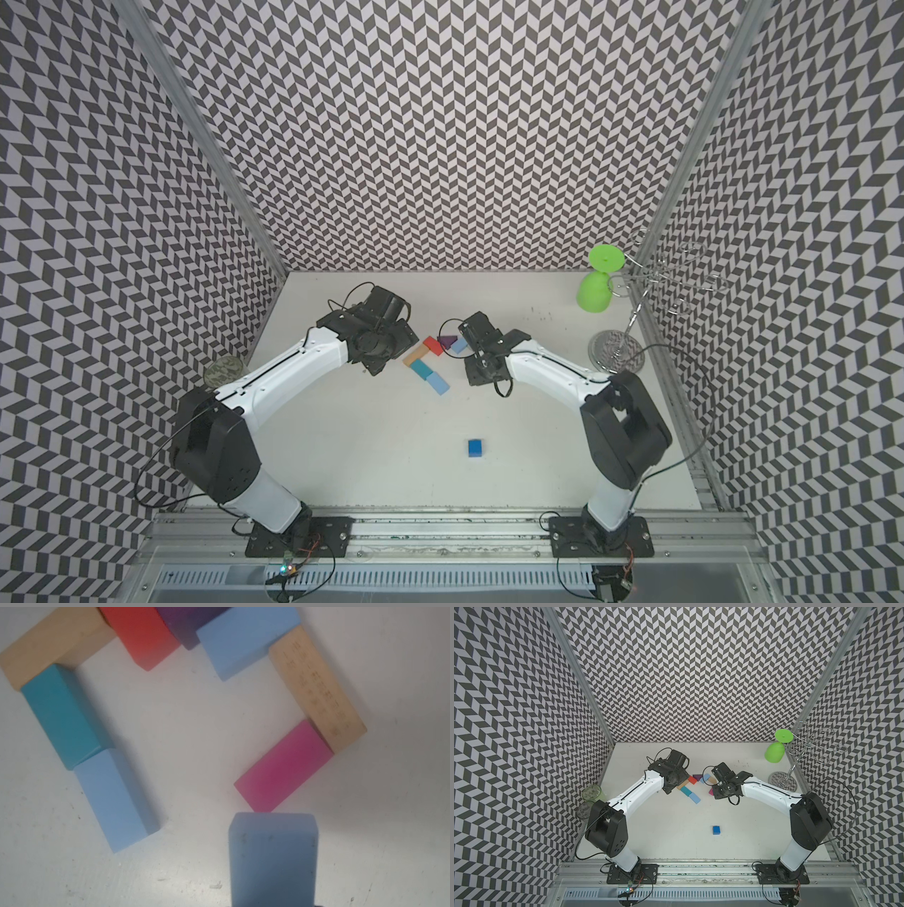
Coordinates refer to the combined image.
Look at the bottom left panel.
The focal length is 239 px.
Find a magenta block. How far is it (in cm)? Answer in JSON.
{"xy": [283, 766], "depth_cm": 14.3}
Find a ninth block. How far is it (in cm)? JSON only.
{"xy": [272, 872], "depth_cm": 7.3}
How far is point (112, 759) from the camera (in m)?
0.15
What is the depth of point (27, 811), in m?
0.17
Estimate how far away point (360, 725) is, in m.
0.14
